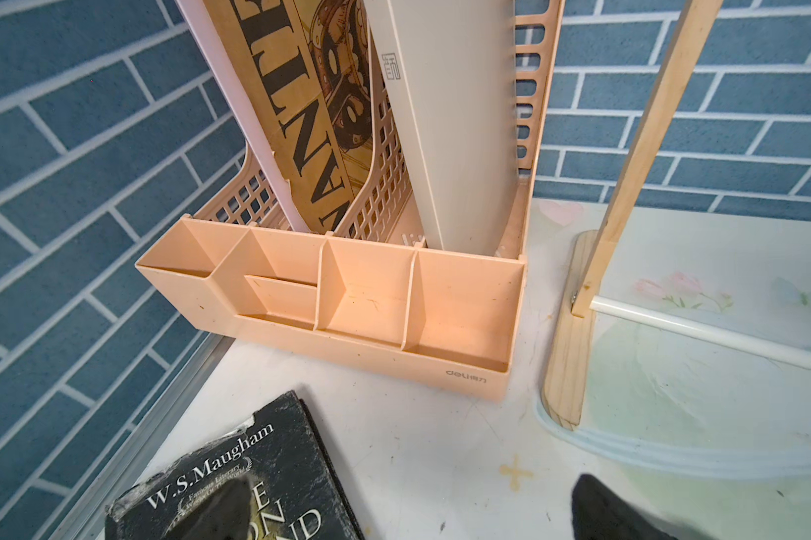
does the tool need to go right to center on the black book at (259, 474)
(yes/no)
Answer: No
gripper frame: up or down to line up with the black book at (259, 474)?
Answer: Down
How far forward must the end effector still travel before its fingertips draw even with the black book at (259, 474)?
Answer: Approx. 4.1 in
